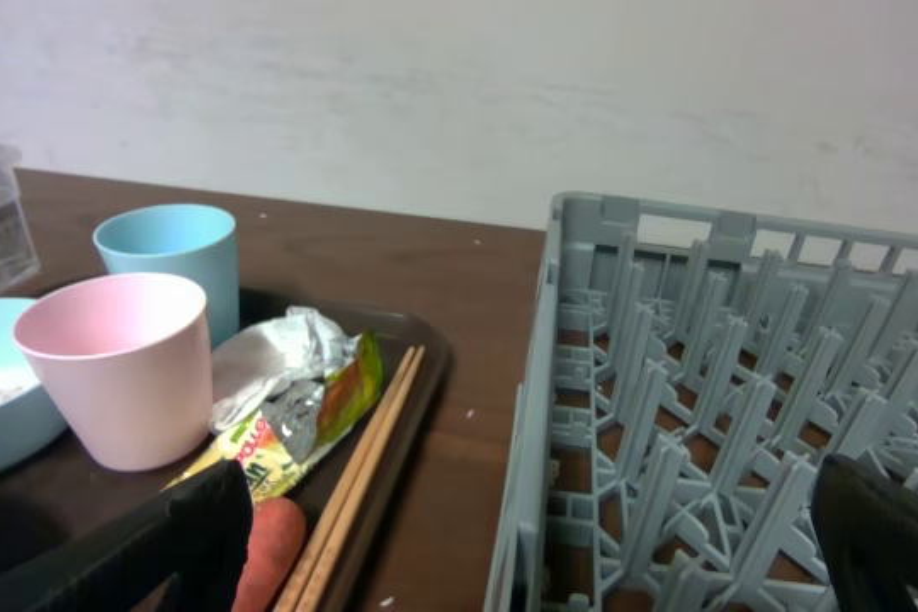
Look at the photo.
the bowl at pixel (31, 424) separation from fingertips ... 31 cm
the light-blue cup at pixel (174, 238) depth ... 36 cm
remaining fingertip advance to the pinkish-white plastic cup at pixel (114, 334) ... 18 cm
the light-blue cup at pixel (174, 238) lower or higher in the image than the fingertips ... Higher
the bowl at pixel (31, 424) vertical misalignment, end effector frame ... Down 10 cm
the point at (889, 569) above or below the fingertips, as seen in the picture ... Below
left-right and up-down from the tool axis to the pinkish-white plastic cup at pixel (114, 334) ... Left 22 cm, down 6 cm
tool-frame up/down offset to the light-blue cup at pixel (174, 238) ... Down 4 cm
